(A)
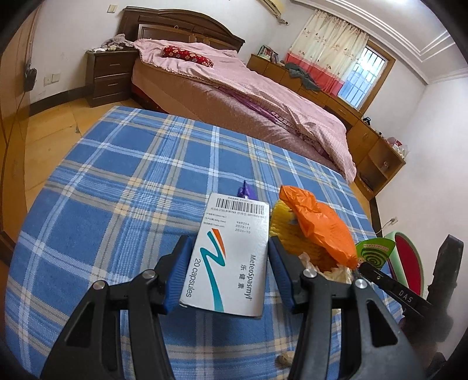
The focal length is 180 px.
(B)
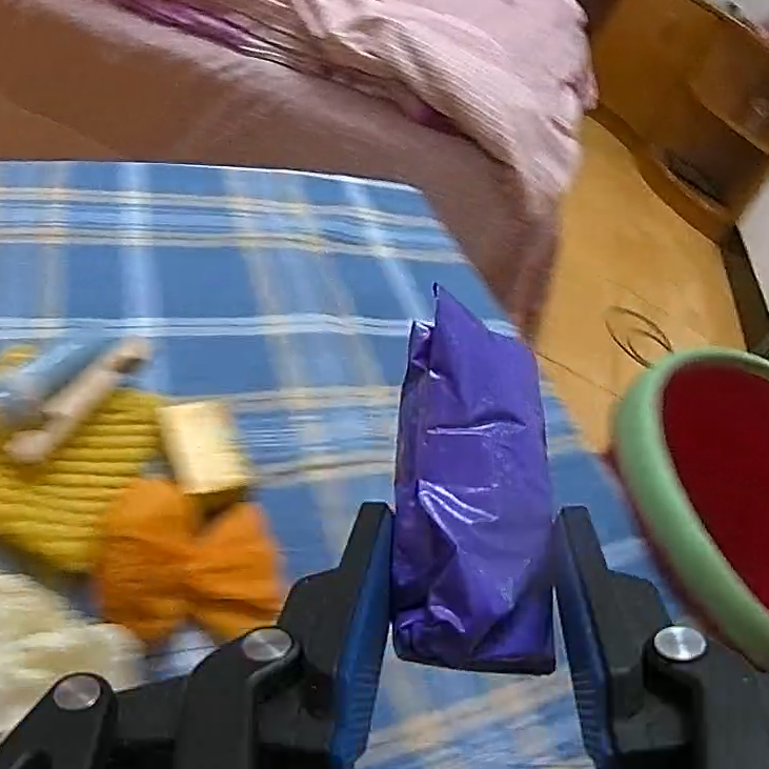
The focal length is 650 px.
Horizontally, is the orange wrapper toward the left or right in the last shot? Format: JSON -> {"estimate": "left"}
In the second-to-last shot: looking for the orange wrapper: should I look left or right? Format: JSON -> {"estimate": "right"}
